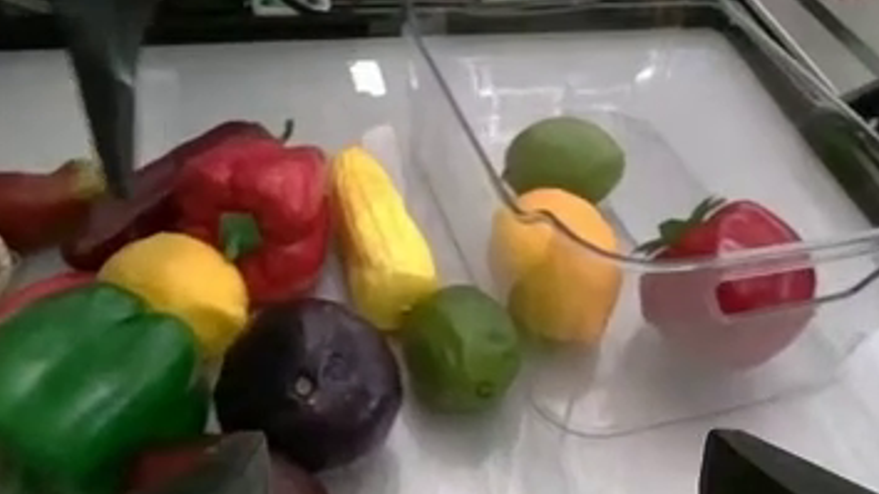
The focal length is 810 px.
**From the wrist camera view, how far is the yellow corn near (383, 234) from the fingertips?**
From the end effector fingertips to the yellow corn near (383, 234) it is 26.2 centimetres.

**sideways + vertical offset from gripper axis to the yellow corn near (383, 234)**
The alignment correction needed for the yellow corn near (383, 234) in the tool frame is 2.2 centimetres left and 3.0 centimetres down.

